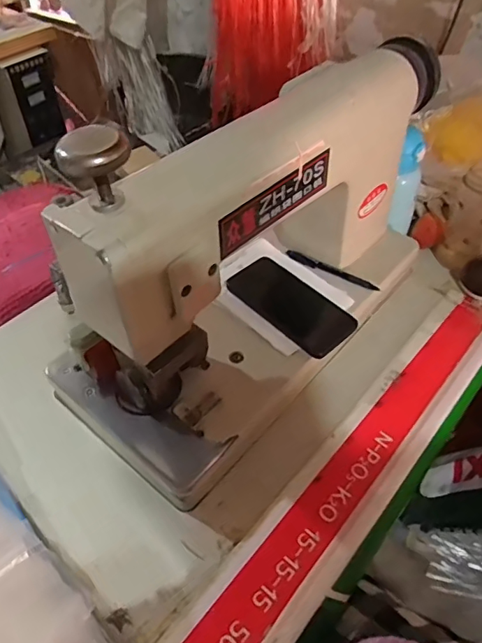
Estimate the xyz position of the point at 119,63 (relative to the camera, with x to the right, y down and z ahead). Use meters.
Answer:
(-0.371, -0.783, 1.530)

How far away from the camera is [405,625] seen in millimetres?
540

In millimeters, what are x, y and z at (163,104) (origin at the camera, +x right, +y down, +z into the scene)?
(-235, -654, 1516)

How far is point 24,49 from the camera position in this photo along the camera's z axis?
4.860 feet

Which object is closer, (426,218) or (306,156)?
(306,156)

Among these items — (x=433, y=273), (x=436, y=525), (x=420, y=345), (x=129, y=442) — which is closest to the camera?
(x=129, y=442)

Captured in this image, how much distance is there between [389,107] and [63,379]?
485 millimetres

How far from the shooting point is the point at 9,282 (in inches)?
39.40

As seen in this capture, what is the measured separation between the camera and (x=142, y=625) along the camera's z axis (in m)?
0.457

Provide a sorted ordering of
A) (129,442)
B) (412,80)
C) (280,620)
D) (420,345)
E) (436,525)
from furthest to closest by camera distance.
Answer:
1. (436,525)
2. (420,345)
3. (412,80)
4. (129,442)
5. (280,620)

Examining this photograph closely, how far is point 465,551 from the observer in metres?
1.111

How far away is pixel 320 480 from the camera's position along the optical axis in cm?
53.6

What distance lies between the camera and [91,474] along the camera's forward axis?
0.541m

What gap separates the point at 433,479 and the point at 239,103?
989 mm

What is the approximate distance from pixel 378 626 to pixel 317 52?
3.397ft

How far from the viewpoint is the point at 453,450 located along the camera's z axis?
1.147m

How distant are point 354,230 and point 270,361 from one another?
208 millimetres

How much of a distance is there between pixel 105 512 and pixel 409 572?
0.794 meters

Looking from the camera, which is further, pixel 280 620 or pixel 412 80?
pixel 412 80

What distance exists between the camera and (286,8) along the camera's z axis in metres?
1.017

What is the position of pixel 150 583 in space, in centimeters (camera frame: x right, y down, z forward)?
(-8.7, 25.1, 48.2)

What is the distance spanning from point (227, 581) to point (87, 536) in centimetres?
14.8

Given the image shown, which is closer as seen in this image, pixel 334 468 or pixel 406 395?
pixel 334 468
